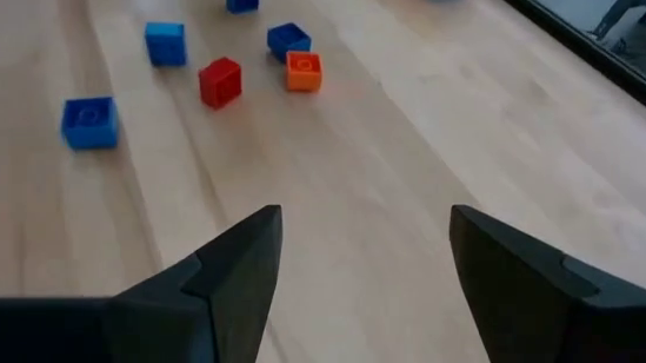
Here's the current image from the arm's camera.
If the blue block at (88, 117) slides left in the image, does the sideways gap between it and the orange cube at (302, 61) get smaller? no
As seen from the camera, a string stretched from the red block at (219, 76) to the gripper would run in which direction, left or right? right
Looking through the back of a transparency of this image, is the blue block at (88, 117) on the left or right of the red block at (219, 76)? right
